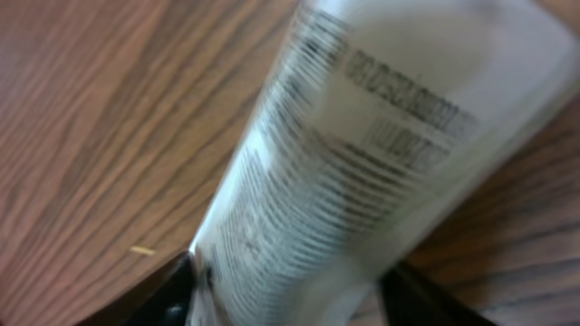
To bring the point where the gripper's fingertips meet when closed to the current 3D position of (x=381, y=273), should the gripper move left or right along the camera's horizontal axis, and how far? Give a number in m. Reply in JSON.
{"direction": "right", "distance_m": 0.031}

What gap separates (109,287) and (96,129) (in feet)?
0.28

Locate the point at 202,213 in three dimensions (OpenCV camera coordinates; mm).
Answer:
(-36, 22, 124)

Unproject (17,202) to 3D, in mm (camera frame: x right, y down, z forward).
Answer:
(-160, 24, 173)

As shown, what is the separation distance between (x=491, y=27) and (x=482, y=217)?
0.05m

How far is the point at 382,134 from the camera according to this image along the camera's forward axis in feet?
0.25

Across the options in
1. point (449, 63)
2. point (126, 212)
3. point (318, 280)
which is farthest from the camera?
point (126, 212)

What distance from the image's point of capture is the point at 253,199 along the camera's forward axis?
0.312 feet

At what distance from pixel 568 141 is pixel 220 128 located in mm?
106

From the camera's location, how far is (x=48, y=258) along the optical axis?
0.17m

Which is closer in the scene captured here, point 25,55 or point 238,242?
point 238,242

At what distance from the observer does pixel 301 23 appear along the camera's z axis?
0.304ft

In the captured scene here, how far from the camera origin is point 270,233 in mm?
91

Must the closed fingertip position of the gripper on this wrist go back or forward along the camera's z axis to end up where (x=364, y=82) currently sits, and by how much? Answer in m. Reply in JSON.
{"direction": "back", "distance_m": 0.018}

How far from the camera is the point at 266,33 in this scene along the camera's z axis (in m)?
0.10

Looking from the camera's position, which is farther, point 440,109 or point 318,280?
point 318,280

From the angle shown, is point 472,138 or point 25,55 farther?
point 25,55

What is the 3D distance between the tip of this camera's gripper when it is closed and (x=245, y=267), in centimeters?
1.4

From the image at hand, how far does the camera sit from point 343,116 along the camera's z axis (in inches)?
3.12

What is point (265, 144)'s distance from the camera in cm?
9.4

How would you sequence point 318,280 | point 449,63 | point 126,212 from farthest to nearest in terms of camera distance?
point 126,212 → point 318,280 → point 449,63

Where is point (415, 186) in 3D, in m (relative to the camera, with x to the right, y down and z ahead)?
(0.035, 0.007, 0.080)

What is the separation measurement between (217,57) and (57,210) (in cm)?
13.1

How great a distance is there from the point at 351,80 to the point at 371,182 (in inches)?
1.10

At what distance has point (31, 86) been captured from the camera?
0.15 m

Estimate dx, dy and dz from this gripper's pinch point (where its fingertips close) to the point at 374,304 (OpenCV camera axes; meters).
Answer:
(0.032, 0.017, 0.010)

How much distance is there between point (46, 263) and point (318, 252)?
0.18 metres
